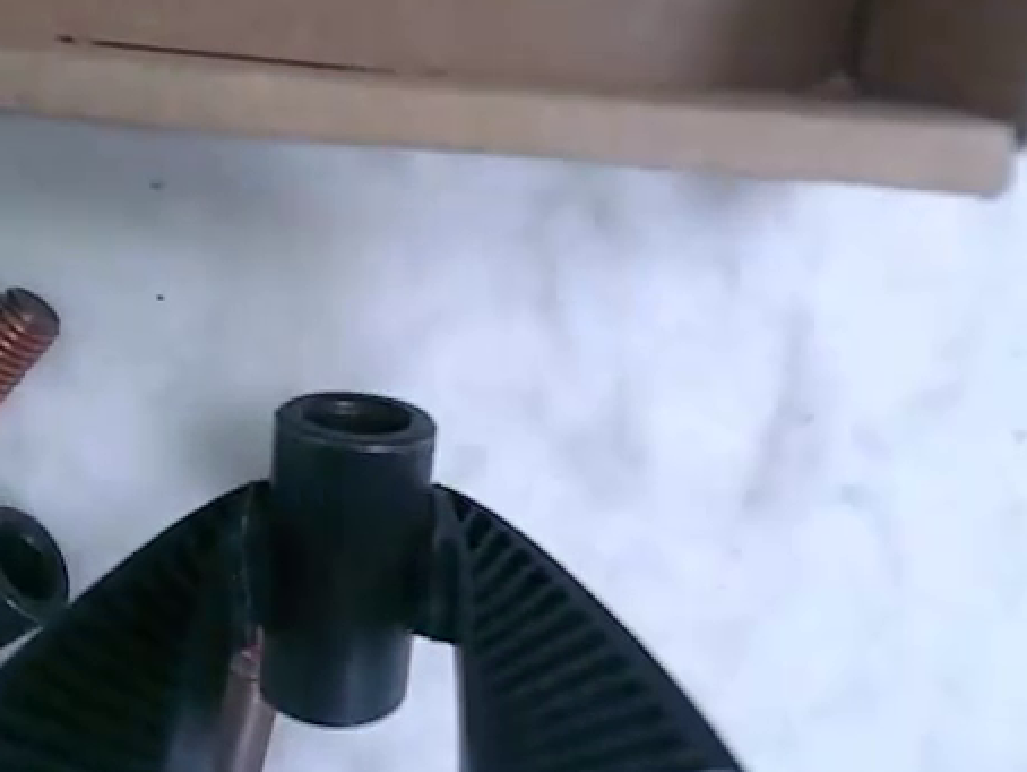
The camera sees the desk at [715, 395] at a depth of 5.4 inches.
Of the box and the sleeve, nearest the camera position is the box.
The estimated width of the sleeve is 0.7 inches.
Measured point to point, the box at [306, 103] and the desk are 2.9 inches apart.
